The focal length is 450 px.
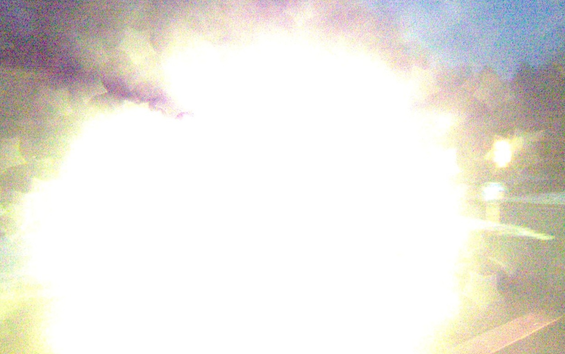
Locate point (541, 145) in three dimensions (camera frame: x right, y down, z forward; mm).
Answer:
(17100, -2016, 30380)

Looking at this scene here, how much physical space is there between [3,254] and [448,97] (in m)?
52.3

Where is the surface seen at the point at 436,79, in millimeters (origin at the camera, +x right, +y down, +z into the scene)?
(18403, -11255, 54593)

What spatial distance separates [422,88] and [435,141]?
28.9ft

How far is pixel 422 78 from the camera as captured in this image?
47.0m

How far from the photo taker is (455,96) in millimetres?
54258

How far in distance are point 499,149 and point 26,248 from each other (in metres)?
26.5

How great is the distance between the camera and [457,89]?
60.5 metres

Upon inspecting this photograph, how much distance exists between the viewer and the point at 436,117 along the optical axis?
52.6m

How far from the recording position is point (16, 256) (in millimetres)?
7093

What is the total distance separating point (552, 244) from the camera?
987cm

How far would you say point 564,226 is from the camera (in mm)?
13367

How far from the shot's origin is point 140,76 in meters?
20.2

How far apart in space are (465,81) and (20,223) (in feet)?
190

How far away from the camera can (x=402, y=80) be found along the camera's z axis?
3945 cm

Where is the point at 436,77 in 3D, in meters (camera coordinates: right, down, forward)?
(18.39, -11.40, 54.53)
